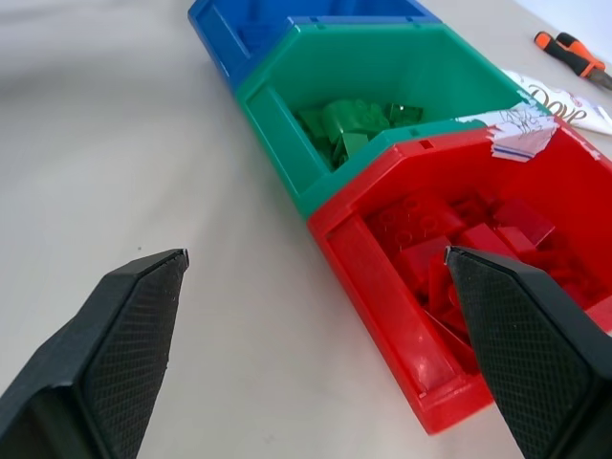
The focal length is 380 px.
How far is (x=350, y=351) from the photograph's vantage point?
205 millimetres

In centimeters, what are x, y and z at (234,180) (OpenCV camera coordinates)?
(-4.7, -3.4, 26.7)

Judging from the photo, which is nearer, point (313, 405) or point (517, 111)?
point (313, 405)

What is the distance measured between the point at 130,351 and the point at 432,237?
17.5 cm

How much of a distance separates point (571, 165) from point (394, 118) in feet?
0.444

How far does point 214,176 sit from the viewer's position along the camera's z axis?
0.877ft

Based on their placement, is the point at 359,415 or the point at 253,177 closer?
the point at 359,415

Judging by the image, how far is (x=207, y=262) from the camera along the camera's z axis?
22.4 centimetres

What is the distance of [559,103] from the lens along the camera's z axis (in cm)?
40.1

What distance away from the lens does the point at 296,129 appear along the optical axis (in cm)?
23.2

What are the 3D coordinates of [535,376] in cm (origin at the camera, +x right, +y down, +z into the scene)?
(4.2, 2.6, 6.6)

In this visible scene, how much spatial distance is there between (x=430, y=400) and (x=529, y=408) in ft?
0.342

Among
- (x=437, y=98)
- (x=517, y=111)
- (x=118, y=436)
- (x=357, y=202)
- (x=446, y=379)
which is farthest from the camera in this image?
(x=437, y=98)

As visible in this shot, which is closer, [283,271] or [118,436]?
[118,436]

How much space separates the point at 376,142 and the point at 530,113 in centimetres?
12.3

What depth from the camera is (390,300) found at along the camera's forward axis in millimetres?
183

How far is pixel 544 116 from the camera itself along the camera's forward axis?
245mm

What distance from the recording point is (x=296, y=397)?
7.31 inches

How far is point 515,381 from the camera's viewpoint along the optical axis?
7.2 cm

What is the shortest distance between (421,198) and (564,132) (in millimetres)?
113

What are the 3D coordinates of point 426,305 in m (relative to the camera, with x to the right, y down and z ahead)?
(0.062, 0.038, 0.187)

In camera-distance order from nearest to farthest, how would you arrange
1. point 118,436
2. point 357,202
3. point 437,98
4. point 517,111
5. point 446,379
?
point 118,436, point 446,379, point 357,202, point 517,111, point 437,98

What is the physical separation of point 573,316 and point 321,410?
0.145m
